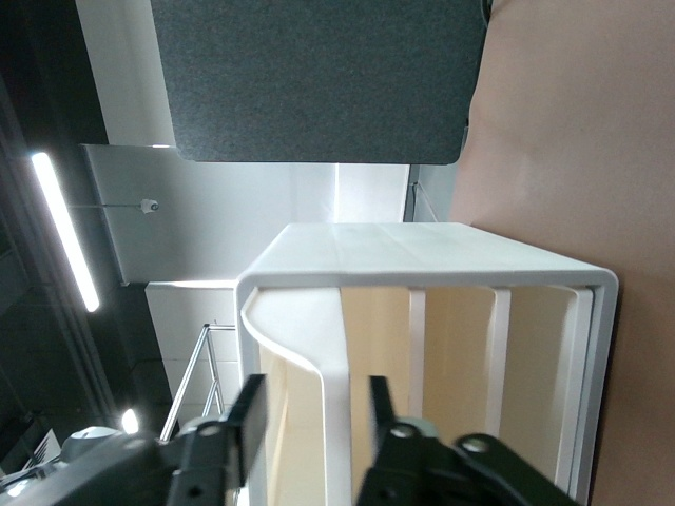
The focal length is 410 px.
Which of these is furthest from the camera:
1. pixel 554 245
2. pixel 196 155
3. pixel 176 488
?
pixel 196 155

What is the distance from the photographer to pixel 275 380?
0.384 m

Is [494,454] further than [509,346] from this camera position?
No

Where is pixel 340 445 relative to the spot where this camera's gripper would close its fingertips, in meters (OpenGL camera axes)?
(0.010, -0.028, -0.030)

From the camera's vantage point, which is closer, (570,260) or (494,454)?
(494,454)

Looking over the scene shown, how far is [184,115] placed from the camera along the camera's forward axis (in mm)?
2582

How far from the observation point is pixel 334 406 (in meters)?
0.192

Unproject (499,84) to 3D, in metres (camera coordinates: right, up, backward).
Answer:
(0.213, 0.233, -0.546)

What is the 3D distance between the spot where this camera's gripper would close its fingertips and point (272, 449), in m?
0.249

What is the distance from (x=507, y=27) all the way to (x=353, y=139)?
2244 millimetres

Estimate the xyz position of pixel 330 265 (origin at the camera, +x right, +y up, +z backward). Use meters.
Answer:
(-0.008, -0.006, -0.323)

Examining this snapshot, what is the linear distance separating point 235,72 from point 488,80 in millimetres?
2232

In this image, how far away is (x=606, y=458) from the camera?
328 millimetres

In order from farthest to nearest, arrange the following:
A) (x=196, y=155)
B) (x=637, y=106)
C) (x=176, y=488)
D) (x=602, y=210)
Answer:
1. (x=196, y=155)
2. (x=602, y=210)
3. (x=637, y=106)
4. (x=176, y=488)

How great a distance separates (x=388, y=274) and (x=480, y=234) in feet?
0.798

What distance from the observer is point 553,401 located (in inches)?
13.95

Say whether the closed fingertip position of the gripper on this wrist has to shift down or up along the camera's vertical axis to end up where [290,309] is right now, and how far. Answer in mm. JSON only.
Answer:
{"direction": "up", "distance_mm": 28}

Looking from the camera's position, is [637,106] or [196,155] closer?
[637,106]

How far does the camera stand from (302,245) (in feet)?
1.399

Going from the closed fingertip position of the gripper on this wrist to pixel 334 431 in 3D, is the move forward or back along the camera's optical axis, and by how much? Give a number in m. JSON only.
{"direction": "forward", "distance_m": 0.030}

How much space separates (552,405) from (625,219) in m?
0.169

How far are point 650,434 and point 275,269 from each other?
0.292 meters

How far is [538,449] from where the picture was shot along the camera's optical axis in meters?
0.373

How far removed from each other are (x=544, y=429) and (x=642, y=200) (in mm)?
215

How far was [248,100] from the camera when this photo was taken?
2.552 m

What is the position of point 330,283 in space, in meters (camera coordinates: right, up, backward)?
(-0.008, -0.019, -0.302)

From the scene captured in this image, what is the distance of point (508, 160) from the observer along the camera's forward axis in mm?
516
